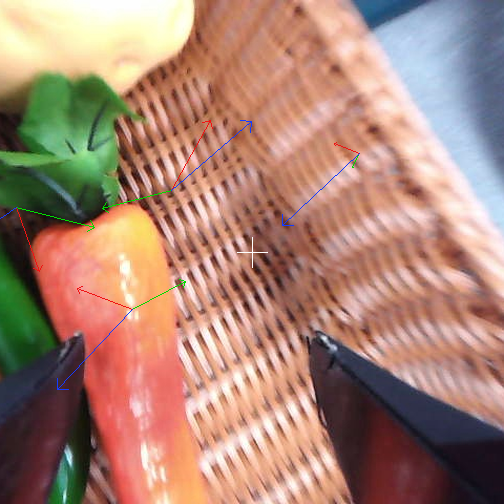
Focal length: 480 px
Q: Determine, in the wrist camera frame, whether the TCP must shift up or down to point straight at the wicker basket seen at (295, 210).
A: up
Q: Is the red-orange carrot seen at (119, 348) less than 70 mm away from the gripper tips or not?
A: yes
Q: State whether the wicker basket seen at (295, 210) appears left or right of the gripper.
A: right
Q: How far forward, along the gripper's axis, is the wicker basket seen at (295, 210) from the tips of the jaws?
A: roughly 66 mm
